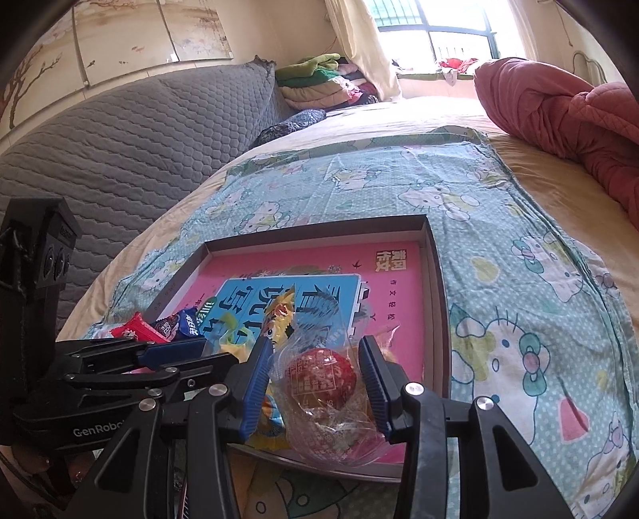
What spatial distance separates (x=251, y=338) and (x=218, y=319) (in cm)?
5.8

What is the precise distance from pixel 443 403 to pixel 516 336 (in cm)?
12.5

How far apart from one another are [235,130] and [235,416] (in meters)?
1.243

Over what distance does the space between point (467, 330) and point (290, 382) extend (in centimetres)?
13.8

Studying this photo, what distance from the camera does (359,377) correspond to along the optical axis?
97 millimetres

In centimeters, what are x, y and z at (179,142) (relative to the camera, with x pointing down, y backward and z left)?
(-51.8, -71.5, 52.0)

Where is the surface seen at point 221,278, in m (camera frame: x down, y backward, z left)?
(-0.001, -0.296, 0.122)

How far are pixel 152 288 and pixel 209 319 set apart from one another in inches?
6.52

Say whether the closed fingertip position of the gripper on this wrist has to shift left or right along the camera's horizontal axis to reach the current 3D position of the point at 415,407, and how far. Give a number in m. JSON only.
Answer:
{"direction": "right", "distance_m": 0.031}

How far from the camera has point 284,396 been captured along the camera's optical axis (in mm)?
87

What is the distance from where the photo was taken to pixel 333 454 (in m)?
0.078

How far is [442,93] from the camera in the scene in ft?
5.663

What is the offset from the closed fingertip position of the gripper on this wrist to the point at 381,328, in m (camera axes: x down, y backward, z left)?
(0.000, -0.048, -0.048)

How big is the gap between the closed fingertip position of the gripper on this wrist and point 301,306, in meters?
0.091

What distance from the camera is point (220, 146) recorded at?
35.52 inches

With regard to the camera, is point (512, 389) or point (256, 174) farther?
point (256, 174)

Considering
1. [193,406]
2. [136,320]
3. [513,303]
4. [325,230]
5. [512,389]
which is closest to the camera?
[193,406]

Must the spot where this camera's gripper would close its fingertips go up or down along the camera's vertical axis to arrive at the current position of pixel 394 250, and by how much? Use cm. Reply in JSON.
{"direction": "up", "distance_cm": 6.6}

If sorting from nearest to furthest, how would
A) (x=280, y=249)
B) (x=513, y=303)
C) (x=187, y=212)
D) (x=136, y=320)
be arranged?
(x=513, y=303) < (x=136, y=320) < (x=280, y=249) < (x=187, y=212)

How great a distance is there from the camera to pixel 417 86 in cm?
176.5

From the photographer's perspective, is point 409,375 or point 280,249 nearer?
point 409,375

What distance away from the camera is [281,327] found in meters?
0.158

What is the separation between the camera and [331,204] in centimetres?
35.8

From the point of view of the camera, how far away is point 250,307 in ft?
0.777

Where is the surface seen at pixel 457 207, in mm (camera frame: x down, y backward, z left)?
(-92, -268, -181)

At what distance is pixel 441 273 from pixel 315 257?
14.2 cm

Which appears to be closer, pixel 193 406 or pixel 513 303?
pixel 193 406
